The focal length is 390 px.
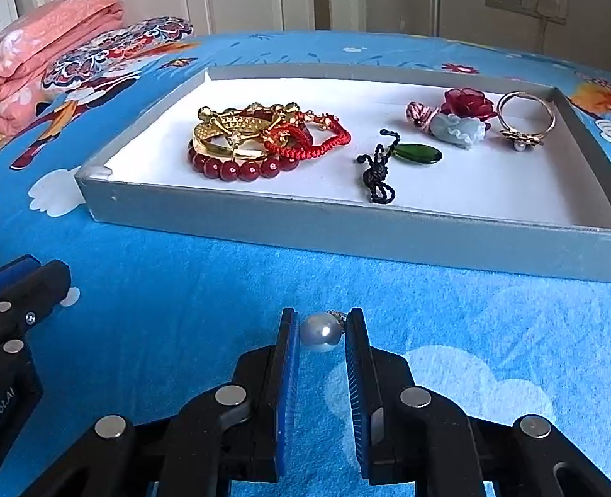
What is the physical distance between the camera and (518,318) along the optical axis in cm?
14.3

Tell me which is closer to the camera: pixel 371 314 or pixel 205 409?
pixel 205 409

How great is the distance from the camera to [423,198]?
20.0cm

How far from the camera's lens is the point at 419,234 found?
6.09 inches

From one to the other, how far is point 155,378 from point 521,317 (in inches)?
5.93

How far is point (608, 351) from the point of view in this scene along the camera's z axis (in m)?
0.12

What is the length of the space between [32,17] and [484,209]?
4.443 feet

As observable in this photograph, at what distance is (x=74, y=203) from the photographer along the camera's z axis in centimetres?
23.3

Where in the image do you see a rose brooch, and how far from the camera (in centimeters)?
(463, 114), 23.6 centimeters

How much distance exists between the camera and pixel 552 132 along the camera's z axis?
0.23 meters

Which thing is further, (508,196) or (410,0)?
(410,0)

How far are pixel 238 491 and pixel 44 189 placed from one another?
10.42 inches

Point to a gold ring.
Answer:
(526, 117)

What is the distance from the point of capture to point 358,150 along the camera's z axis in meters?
0.24

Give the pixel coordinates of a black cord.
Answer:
(377, 179)

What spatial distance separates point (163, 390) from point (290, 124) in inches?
6.98

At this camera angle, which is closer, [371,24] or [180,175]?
[180,175]

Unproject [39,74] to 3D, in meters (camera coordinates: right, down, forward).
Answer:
(-0.776, -0.485, 0.845)

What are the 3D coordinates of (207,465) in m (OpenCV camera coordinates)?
(-0.017, 0.037, 0.058)

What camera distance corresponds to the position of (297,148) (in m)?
0.23
